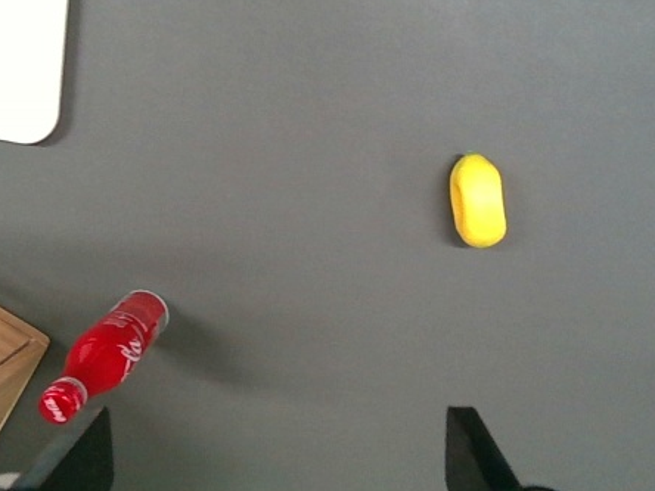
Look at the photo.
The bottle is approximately 5 centimeters in width.
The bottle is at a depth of 47 centimeters.
